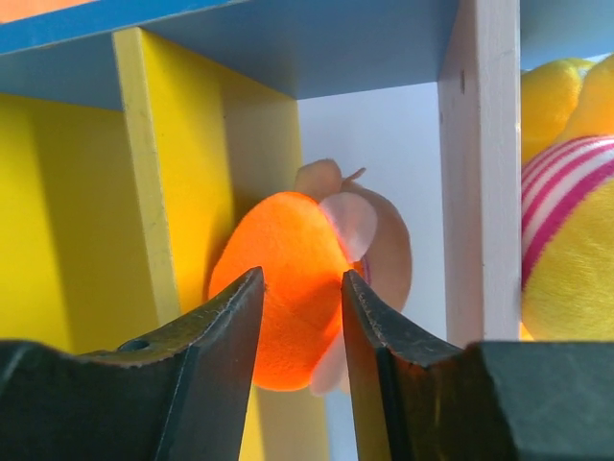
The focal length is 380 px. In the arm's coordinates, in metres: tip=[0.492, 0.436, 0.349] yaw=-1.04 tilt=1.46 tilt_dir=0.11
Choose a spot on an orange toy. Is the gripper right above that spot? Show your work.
Orange toy: pixel (283, 235)
Going straight down, the gripper lands at: (300, 275)
Gap right in the picture: about 0.002 m
Gap up in the picture: about 0.016 m
Picture right, in the arm's axes = (cos(yaw), sin(yaw)) = (cos(-1.04), sin(-1.04)) = (0.506, -0.862)
Picture up, in the arm's axes = (-sin(yaw), cos(yaw)) = (0.862, 0.506)
Move = gap right * picture right + gap up * picture up = 0.002 * (0.506, -0.862) + 0.016 * (0.862, 0.506) = (0.015, 0.006) m
Goal = tip + move = (0.492, 0.436) + (0.015, 0.006) = (0.507, 0.442) m
Length of the move = sqrt(0.015^2 + 0.006^2) = 0.016 m
Lined up (within 0.02 m)? 0.016 < 0.02, so yes
